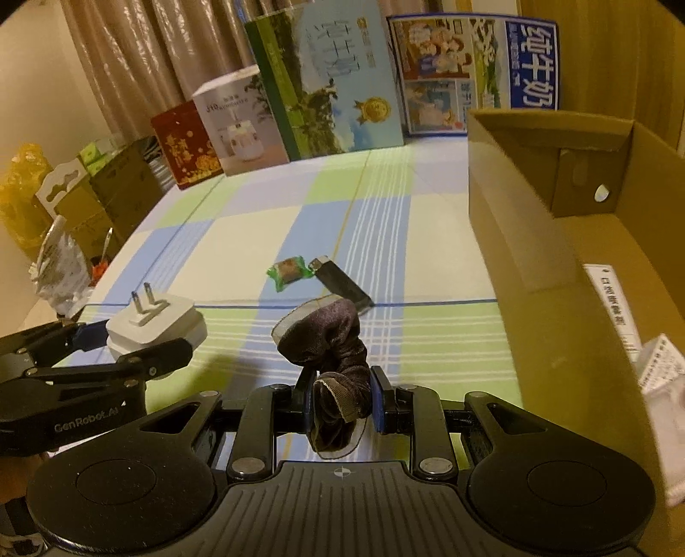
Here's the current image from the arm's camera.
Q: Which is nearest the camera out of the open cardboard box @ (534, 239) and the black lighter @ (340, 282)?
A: That's the open cardboard box.
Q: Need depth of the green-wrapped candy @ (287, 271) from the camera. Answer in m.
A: 0.324 meters.
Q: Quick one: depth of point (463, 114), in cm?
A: Close to 45.4 centimeters.
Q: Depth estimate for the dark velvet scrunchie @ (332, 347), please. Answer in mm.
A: About 136 millimeters.
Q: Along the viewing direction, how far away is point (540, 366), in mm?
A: That's 157 millimeters.
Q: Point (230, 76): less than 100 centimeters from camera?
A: yes
